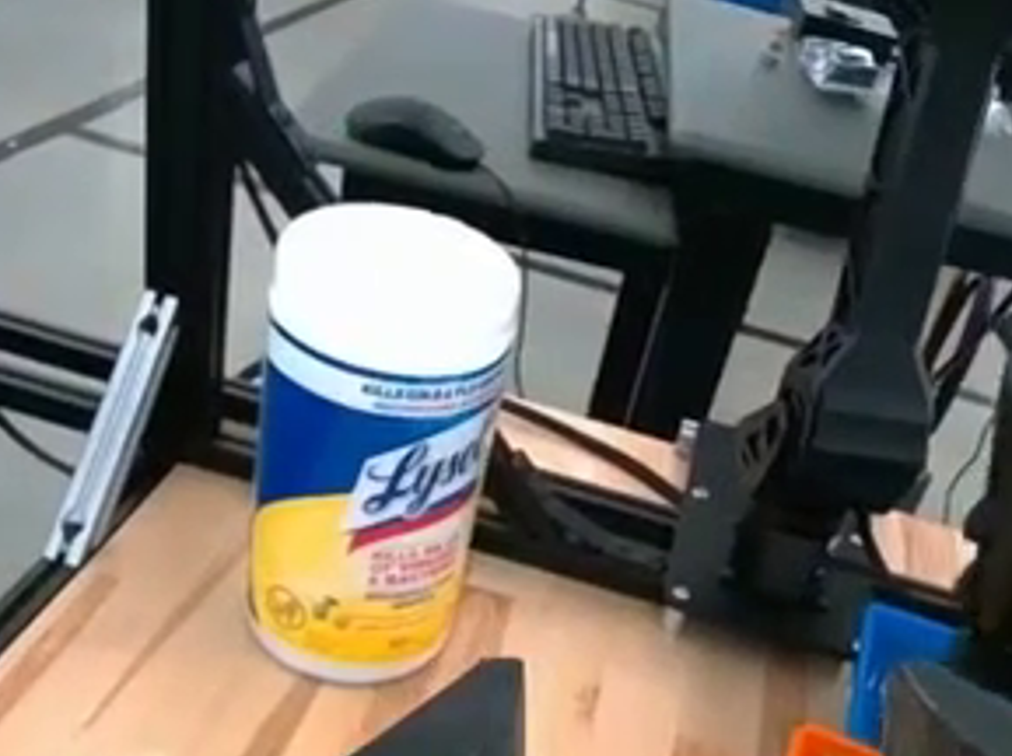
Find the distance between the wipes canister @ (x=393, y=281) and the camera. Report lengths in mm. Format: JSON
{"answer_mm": 467}
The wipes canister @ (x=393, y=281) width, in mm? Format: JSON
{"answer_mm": 97}
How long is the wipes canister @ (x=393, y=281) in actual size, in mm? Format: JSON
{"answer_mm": 224}
